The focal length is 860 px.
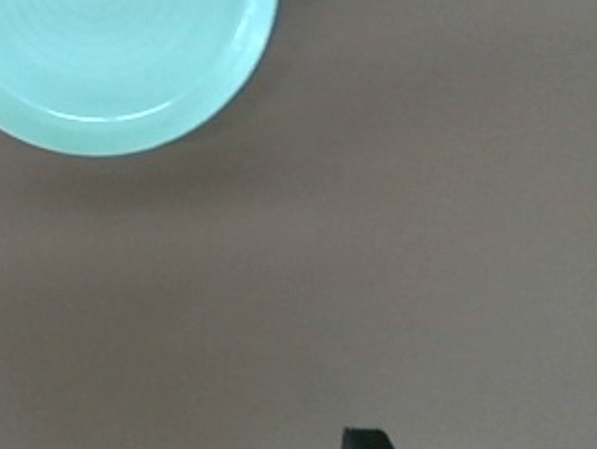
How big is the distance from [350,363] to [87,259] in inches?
6.68

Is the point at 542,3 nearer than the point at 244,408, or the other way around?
the point at 542,3

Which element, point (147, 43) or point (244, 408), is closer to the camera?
point (147, 43)

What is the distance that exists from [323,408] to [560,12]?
0.873 feet

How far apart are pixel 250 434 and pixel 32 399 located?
137mm

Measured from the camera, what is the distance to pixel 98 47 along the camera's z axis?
1.401ft

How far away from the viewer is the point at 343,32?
44.6 centimetres

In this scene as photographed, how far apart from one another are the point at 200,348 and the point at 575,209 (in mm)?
226

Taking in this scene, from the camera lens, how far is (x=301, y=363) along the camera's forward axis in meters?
0.532

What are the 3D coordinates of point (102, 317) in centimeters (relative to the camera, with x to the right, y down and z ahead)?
(-11.5, 5.5, 50.0)

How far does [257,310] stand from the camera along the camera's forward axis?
0.512m

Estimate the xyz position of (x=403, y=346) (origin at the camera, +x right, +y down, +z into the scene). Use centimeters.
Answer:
(5.9, 7.0, 53.6)

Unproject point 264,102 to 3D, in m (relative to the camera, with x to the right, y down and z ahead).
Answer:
(-0.019, -0.065, 0.457)

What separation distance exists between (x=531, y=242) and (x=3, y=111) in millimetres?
303

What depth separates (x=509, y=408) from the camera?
0.566m

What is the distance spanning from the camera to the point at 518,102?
0.478 meters

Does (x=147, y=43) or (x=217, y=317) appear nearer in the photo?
(x=147, y=43)

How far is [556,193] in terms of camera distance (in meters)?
0.505

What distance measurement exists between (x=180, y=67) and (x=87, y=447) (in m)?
0.253

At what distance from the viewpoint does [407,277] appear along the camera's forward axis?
0.516 m

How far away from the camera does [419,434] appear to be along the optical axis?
56.6 centimetres
